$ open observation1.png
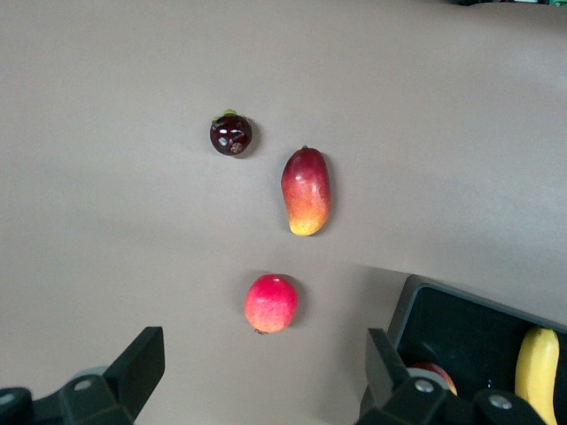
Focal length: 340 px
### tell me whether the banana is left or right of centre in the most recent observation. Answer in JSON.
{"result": "right"}

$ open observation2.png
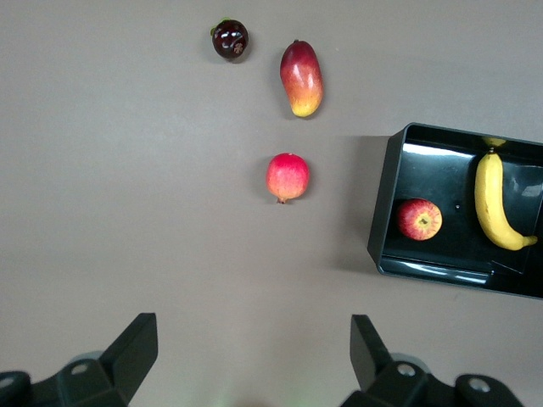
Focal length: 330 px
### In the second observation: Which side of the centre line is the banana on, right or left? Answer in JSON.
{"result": "right"}

